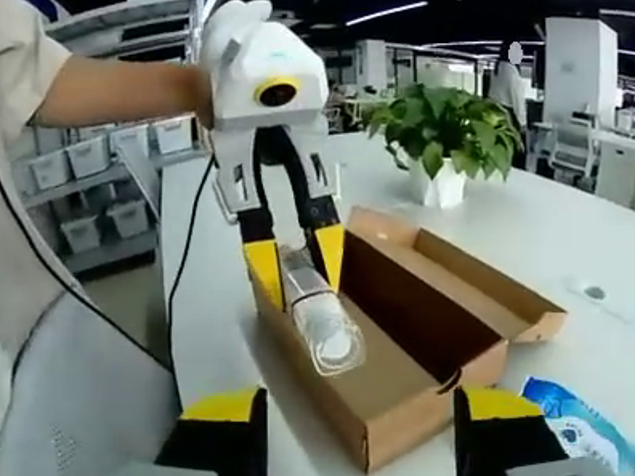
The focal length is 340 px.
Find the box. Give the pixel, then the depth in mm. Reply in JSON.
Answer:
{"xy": [408, 311], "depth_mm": 381}

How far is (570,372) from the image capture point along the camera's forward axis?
291 millimetres

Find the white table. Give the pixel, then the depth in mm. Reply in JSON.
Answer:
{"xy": [616, 377], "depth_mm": 259}

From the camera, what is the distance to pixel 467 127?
0.651 m

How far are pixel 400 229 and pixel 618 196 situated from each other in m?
2.884

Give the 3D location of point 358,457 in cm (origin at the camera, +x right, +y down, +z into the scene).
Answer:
(2.9, 18.7, 24.2)

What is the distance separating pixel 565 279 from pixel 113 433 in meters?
0.658

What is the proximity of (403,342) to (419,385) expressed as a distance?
0.072 metres

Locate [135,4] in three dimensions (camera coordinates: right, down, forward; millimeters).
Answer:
(-1249, -1508, 1574)

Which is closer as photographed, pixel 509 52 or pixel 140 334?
pixel 140 334

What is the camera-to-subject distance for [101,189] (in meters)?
2.455

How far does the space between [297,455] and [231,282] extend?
0.337 meters

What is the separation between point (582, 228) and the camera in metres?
0.615

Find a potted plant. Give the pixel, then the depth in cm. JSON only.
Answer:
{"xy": [452, 137], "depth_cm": 66.8}

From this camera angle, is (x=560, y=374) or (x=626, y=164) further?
(x=626, y=164)

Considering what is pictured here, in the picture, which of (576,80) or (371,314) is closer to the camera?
(371,314)

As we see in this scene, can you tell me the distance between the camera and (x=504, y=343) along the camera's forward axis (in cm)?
25.1

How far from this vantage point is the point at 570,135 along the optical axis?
2431 millimetres

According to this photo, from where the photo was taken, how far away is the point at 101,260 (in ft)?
6.950

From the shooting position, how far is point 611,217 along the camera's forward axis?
0.659 m
